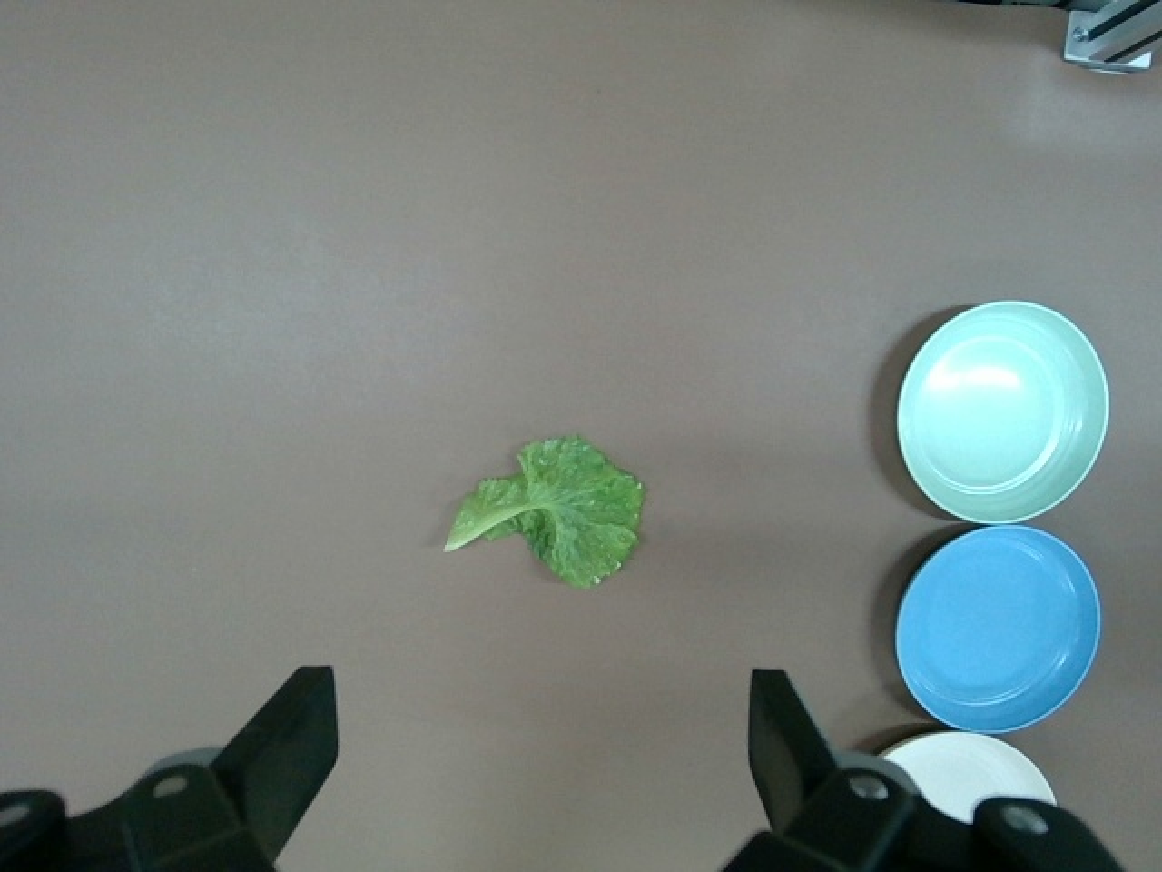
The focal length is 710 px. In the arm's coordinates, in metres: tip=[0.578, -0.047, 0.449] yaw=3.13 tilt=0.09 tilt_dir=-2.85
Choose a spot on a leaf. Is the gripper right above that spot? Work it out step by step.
Leaf: at (574, 507)
Spot straight below the gripper: (532, 485)
Error right in the image ~ 0.036 m
Error up in the image ~ -0.020 m
Image right, in the arm's axes = (cos(yaw), sin(yaw)) = (cos(3.13), sin(3.13)) = (-1.000, 0.012)
Image up, in the arm's axes = (-sin(yaw), cos(yaw)) = (-0.012, -1.000)
Move = error right * image right + error up * image up = 0.036 * (-1.000, 0.012) + (-0.020) * (-0.012, -1.000) = (-0.036, 0.020) m
New position = tip + move = (0.578, -0.047) + (-0.036, 0.020) = (0.542, -0.027) m
Length of the move = sqrt((-0.036)**2 + 0.020**2) = 0.041 m
Lined up (within 0.02 m)? 0.041 >= 0.02, so no
